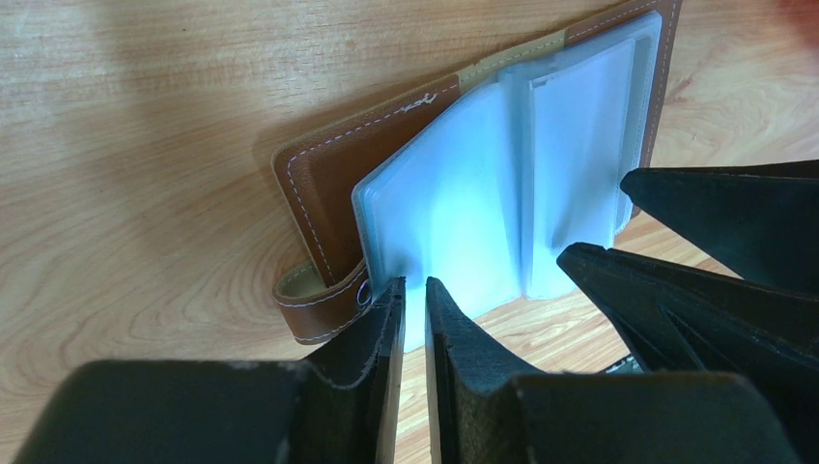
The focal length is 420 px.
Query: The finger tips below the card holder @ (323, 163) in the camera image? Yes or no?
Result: yes
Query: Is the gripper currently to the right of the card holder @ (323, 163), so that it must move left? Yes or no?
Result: yes
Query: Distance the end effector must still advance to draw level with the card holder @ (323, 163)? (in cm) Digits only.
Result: 0.8
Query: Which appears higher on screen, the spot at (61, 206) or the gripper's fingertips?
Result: the spot at (61, 206)
